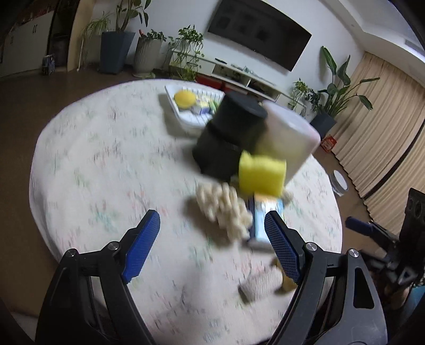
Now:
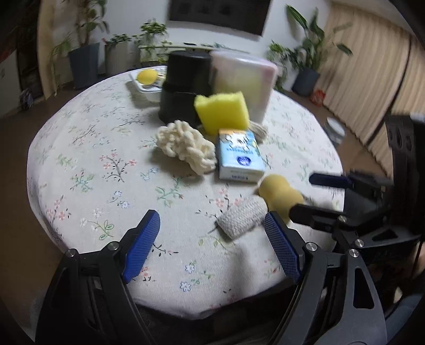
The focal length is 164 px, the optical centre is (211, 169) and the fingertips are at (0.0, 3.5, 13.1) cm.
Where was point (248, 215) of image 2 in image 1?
[265, 283]
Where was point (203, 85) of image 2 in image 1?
[249, 141]
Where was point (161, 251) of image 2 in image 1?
[189, 308]
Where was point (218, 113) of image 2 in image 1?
[259, 177]
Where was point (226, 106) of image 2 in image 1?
[270, 173]
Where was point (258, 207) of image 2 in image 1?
[274, 277]
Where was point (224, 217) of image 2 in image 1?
[245, 282]
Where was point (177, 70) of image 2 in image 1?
[228, 117]
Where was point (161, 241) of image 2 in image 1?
[190, 298]
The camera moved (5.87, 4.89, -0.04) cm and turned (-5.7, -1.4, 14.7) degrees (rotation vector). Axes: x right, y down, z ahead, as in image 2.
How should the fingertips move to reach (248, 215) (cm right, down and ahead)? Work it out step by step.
Match in image 1: (265, 283)
Lens distortion: too large to triangulate
Depth by eye ≈ 14.3 cm
Right of the camera ≈ 3.3 cm
Down from the camera ≈ 4.2 cm
From the fingertips = (right, down, depth) − fingertips = (3.3, 4.2, 14.3) − (0.0, 3.5, 13.1) = (3.3, 0.7, 1.2) cm
If I closed now, would that point be between the fingertips? maybe
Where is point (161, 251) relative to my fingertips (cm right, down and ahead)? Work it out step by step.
Match in image 1: (189, 308)
Lens distortion: too large to triangulate
Depth by eye ≈ 12.5 cm
Right of the camera ≈ -4.3 cm
Down from the camera ≈ 7.1 cm
From the fingertips = (right, down, depth) − fingertips = (-4.3, 7.1, 12.5) − (0.0, 3.5, 13.1) = (-4.3, 3.6, -0.6) cm
If I closed now, would that point be between the fingertips? no
